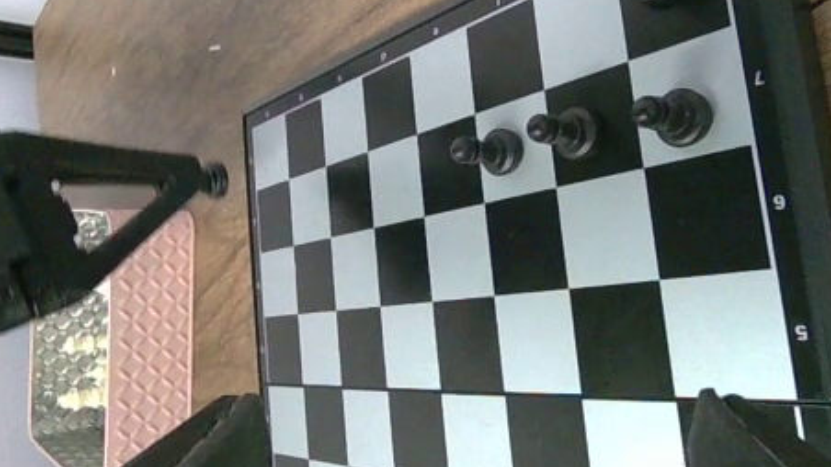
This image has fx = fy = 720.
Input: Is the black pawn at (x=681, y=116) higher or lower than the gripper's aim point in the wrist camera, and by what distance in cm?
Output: Up by 0.8 cm.
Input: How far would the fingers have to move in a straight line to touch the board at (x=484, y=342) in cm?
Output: 15.1 cm.
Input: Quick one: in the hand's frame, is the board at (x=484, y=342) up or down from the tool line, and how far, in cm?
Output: Down by 8.2 cm.
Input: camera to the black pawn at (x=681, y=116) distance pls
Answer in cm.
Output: 18.6 cm.
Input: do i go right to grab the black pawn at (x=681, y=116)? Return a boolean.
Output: True
